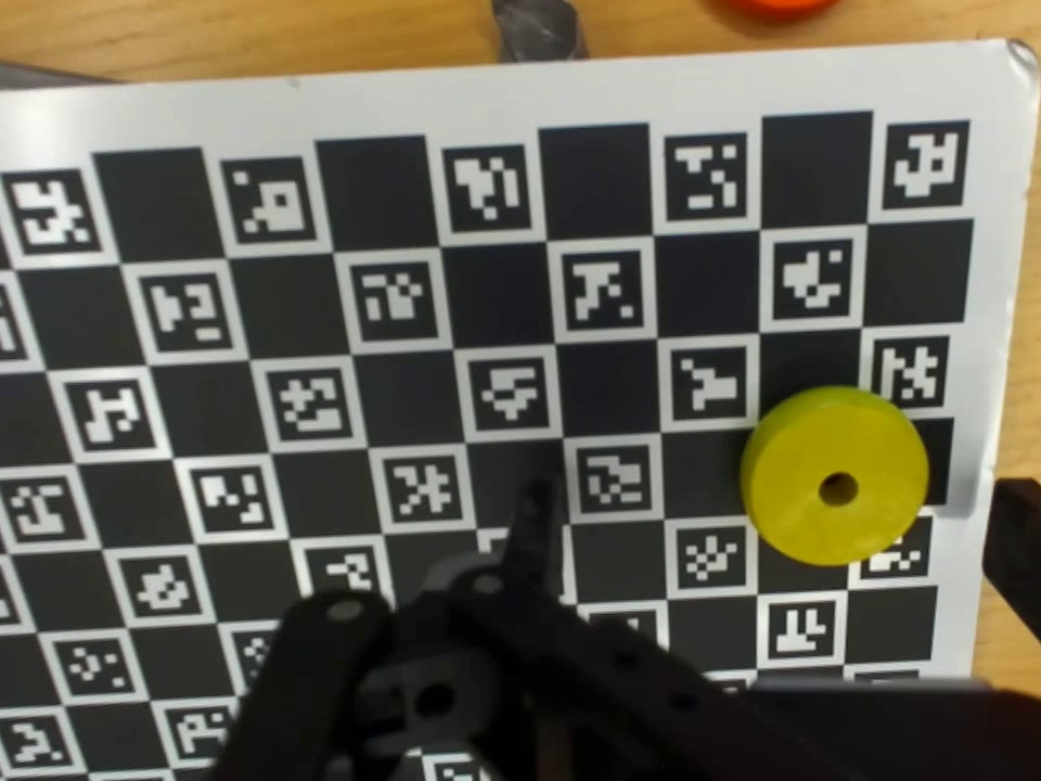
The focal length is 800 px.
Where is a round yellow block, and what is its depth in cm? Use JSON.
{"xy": [814, 439], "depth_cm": 15.3}
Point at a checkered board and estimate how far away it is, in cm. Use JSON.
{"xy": [257, 103], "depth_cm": 14.0}
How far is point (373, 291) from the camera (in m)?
0.151
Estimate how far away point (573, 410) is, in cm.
16.0
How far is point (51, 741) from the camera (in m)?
0.187
